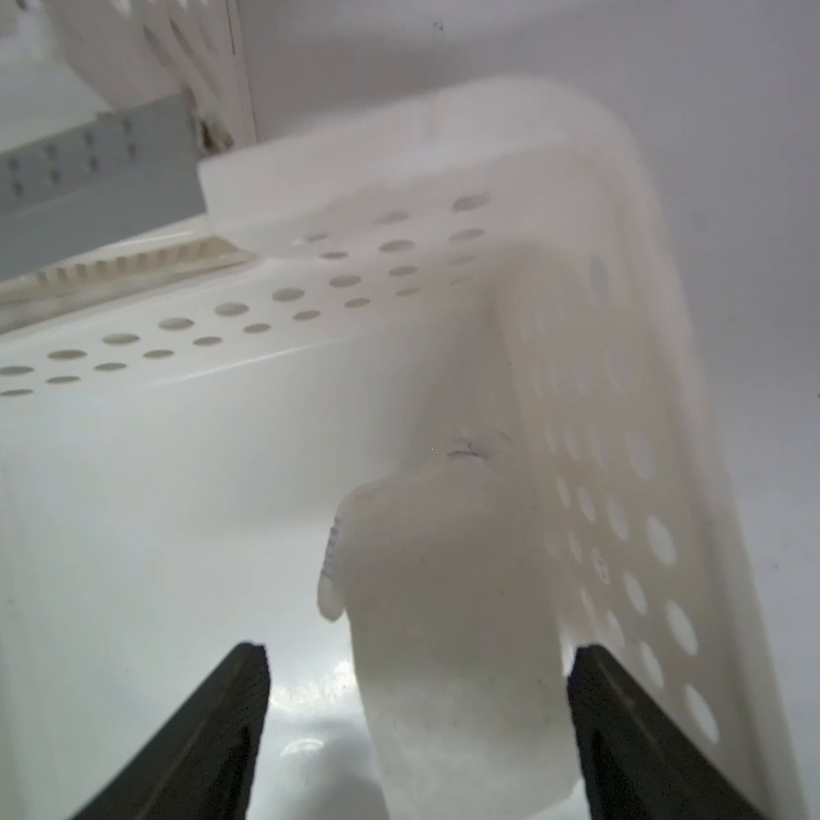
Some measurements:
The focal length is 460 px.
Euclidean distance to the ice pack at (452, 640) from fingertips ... 1 centimeter
